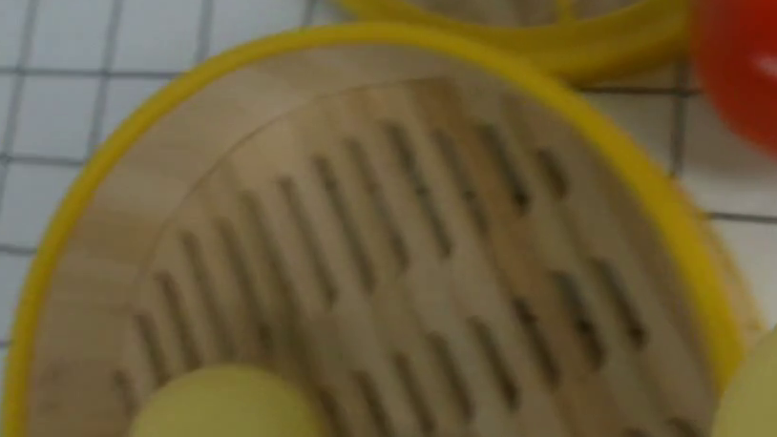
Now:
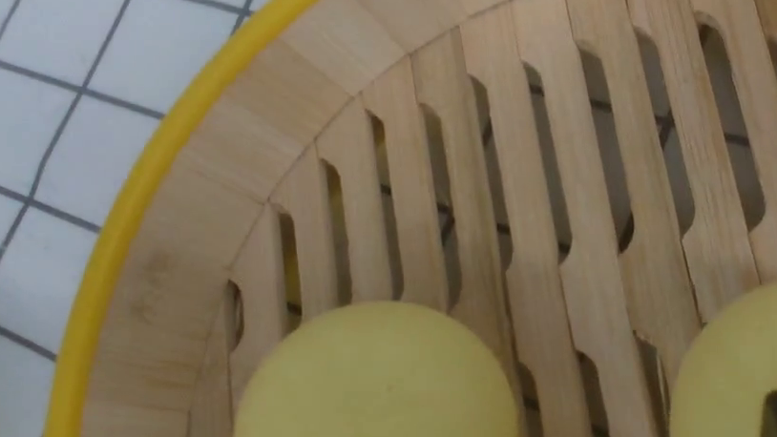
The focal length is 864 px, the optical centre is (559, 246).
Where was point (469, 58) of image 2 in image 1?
[240, 177]
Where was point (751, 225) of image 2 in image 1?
[449, 256]
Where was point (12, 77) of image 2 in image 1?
out of view
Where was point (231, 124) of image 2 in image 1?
[79, 269]
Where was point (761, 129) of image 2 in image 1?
[437, 192]
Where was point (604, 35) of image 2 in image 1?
[325, 145]
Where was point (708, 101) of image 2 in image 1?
[401, 178]
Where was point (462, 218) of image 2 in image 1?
[261, 292]
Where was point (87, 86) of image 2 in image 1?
out of view
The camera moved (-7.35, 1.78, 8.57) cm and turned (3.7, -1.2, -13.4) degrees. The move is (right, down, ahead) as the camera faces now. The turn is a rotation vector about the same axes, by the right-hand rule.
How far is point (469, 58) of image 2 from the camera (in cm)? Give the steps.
Match in image 1: (240, 177)
Lens distortion: small
Without the rotation = (240, 177) rotated by (-3.7, 1.2, 13.4) degrees = (280, 164)
Disparity in x = 280 - 469 = -189 px
Pixels from centre = 280 - 559 = -279 px
Depth = (focal length * move right - pixels from centre * move ahead) / disparity = (864 * (-7.35) - (-279) * 8.57) / (-189) = (-6350.4 - (-2391.03)) / (-189) = -3959.37 / (-189) = 20.9 cm
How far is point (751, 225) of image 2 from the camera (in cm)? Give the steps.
Match in image 1: (449, 256)
Lens distortion: small
Without the rotation = (449, 256) rotated by (-3.7, 1.2, 13.4) degrees = (461, 288)
Disparity in x = 461 - 751 = -290 px
Pixels from centre = 461 - 559 = -98 px
Depth = (focal length * move right - pixels from centre * move ahead) / disparity = (864 * (-7.35) - (-98) * 8.57) / (-290) = (-6350.4 - (-839.86)) / (-290) = -5510.54 / (-290) = 19.0 cm
